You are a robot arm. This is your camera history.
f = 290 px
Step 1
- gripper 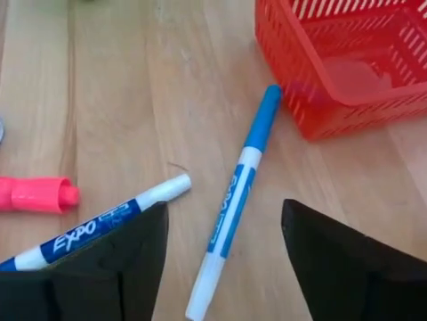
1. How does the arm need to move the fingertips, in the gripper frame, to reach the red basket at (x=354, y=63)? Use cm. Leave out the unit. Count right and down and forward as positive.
(+9, -5, +10)
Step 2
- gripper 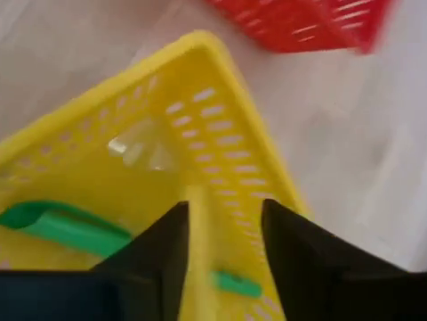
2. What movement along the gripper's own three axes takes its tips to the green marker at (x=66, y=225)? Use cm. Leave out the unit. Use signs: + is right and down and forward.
(-7, +2, +2)
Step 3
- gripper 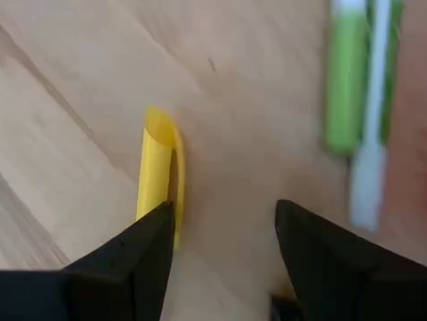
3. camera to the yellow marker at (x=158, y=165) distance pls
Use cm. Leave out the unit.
11
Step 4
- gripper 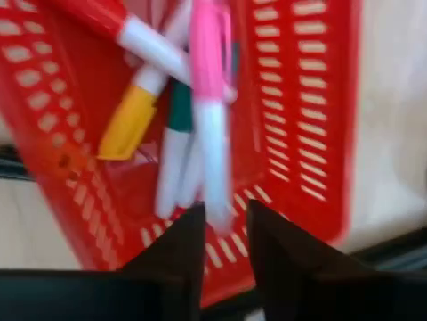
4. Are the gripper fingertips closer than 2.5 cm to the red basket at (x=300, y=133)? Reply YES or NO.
NO.
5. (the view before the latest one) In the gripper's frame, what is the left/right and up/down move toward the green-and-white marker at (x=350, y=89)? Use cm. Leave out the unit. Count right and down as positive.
(+4, -4)
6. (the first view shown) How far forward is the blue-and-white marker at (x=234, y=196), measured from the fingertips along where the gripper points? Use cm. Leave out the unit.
3
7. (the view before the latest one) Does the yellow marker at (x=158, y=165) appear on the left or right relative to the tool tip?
left
